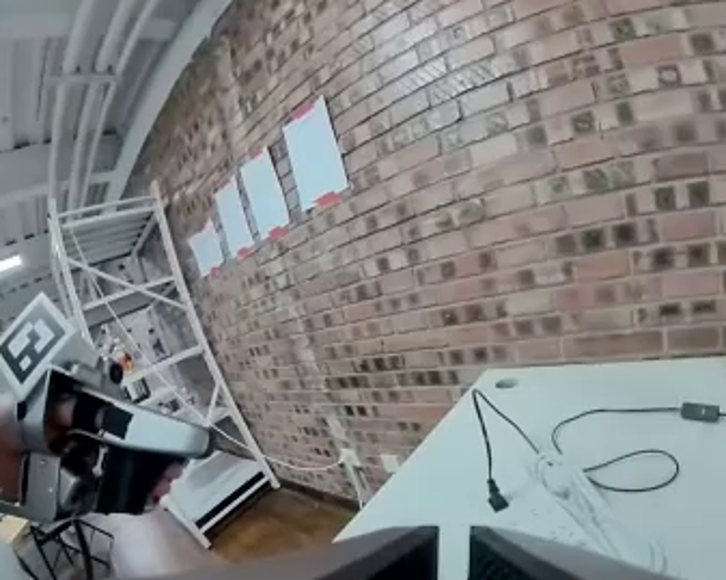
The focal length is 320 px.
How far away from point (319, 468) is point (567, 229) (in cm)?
157.5

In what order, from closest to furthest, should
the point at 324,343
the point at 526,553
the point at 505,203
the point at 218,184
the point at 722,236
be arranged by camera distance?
1. the point at 526,553
2. the point at 722,236
3. the point at 505,203
4. the point at 324,343
5. the point at 218,184

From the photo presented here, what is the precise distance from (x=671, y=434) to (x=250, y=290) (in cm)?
153.0

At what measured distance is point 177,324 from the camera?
89.82 inches

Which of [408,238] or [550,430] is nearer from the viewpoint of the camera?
[550,430]

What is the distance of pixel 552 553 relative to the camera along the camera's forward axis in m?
0.059

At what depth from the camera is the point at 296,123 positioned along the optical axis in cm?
109.3

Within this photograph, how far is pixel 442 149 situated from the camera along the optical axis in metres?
0.780

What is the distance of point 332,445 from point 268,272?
0.797 meters

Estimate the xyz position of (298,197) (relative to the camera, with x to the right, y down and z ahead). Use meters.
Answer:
(-0.221, -0.313, 1.151)

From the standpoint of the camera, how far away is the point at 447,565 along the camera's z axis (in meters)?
0.274

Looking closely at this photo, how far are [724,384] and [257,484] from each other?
7.655 feet

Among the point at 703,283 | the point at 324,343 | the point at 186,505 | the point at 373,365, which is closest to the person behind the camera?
the point at 703,283

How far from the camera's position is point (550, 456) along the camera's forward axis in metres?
0.384

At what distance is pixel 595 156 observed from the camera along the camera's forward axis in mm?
552

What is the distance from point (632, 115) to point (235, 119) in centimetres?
134.4

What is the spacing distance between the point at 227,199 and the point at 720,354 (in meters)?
1.762

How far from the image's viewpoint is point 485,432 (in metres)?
0.516

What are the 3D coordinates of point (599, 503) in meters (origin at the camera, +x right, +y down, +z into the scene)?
(0.251, 0.228, 0.238)

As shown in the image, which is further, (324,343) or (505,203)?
(324,343)

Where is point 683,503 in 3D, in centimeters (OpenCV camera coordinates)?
(34.8, 22.6, 19.1)

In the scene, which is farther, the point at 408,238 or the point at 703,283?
the point at 408,238

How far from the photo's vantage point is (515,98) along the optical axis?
640 millimetres
